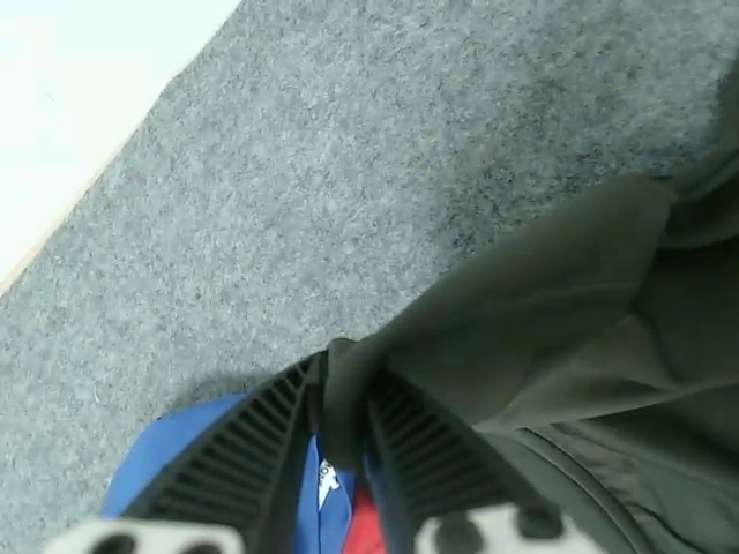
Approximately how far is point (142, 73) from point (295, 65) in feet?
0.35

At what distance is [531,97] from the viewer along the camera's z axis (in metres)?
0.24

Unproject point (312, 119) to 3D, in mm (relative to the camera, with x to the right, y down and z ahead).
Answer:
(-31, -89, 292)

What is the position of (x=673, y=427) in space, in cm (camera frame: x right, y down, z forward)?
(11.3, 5.5, 19.3)

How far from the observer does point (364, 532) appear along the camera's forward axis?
0.25 m

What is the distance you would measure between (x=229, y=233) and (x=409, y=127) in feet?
0.41

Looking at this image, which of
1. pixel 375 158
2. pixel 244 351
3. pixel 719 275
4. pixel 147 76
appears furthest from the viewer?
pixel 147 76

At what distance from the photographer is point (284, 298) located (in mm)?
294

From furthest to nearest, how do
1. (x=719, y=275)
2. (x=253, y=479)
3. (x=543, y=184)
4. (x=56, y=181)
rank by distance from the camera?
1. (x=56, y=181)
2. (x=543, y=184)
3. (x=719, y=275)
4. (x=253, y=479)

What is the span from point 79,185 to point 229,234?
146 mm

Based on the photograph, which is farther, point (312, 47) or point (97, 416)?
point (97, 416)

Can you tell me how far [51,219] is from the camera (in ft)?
1.28

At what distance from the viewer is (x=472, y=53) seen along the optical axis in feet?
0.83

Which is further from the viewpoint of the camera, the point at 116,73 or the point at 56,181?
the point at 56,181

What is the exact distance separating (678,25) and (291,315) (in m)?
0.23

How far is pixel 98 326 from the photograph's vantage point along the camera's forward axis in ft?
1.19

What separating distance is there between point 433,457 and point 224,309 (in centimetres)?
24.1

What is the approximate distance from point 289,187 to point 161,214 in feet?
0.33

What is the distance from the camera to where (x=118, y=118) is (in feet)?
1.15

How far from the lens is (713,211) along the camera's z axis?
0.619 ft

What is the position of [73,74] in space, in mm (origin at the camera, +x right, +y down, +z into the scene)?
(-177, -123, 314)

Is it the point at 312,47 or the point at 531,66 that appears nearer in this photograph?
the point at 531,66

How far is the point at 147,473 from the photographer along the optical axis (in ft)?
0.90
